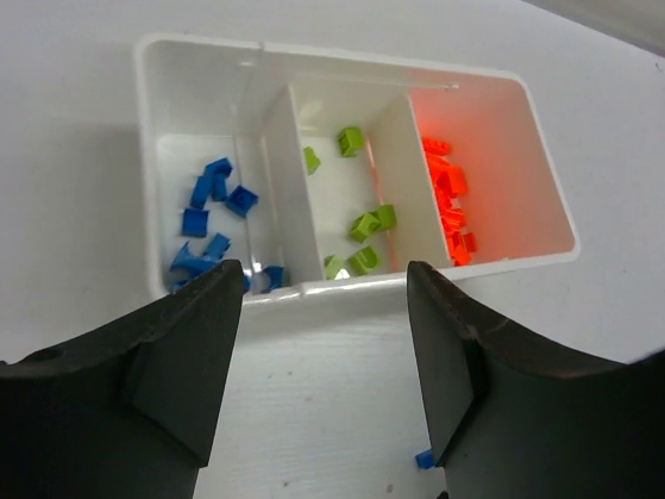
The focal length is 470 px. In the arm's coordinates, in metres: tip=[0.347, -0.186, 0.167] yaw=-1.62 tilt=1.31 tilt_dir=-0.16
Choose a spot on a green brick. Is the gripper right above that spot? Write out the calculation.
Green brick: at (350, 136)
Going straight down, the gripper lands at: (234, 341)
Error right in the picture ~ 0.068 m
Error up in the picture ~ 0.153 m
Picture right, in the arm's axes = (cos(yaw), sin(yaw)) = (cos(-1.62), sin(-1.62)) = (-0.049, -0.999)
Picture up, in the arm's axes = (-sin(yaw), cos(yaw)) = (0.999, -0.049)
Move = error right * picture right + error up * picture up = 0.068 * (-0.049, -0.999) + 0.153 * (0.999, -0.049) = (0.150, -0.075) m
Goal = tip + move = (0.347, -0.186) + (0.150, -0.075) = (0.497, -0.261) m
Length of the move = sqrt(0.150**2 + (-0.075)**2) = 0.168 m
Lined up (within 0.02 m)? 0.168 >= 0.02, so no
